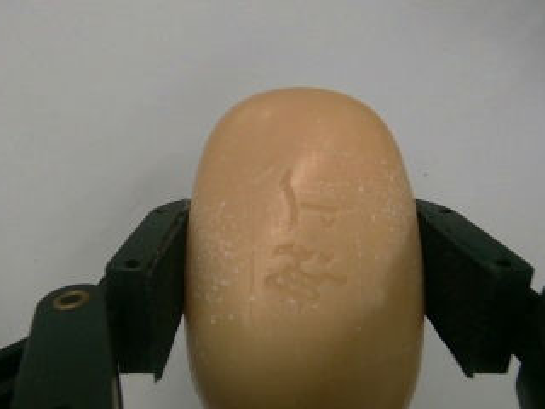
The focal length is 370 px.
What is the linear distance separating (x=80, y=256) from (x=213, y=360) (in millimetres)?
119

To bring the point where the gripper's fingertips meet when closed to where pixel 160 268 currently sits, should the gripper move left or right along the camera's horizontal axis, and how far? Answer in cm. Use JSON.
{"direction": "left", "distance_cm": 2.7}

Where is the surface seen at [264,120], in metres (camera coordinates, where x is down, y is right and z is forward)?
(-0.019, -0.002, 0.084)

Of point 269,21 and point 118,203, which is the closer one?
point 118,203

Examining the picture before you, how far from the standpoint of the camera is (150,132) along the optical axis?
0.193 m

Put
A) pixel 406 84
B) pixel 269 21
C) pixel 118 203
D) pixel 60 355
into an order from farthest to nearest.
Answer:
1. pixel 269 21
2. pixel 406 84
3. pixel 118 203
4. pixel 60 355

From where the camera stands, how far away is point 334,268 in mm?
73

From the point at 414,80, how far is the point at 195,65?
12.4cm

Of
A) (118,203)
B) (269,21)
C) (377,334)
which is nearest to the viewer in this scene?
(377,334)

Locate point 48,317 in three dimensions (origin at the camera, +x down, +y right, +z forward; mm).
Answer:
(19, -37, 60)

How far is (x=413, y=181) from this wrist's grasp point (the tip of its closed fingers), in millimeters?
94

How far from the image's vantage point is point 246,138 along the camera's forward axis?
0.274ft

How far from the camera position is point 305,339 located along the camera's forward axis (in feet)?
0.230

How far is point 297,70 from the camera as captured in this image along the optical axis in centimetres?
21.0

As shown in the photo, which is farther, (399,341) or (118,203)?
(118,203)

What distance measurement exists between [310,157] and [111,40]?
7.79 inches

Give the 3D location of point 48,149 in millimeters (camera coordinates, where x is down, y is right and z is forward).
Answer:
(-29, -117, 189)

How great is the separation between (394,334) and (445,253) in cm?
2.1

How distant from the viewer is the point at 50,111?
0.198 metres

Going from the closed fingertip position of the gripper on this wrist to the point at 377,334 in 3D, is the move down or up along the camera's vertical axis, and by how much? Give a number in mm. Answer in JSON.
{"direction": "down", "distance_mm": 18}

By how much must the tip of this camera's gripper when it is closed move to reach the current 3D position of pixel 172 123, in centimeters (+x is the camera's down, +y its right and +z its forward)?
(-5.1, -5.8, 8.1)

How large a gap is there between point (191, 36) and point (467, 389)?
22.6 cm

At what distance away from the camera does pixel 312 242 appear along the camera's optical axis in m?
0.074

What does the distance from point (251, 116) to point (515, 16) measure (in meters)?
0.227

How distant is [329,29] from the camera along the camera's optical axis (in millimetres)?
223

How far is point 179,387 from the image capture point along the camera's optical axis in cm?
14.3

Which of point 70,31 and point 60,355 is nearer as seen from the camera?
point 60,355
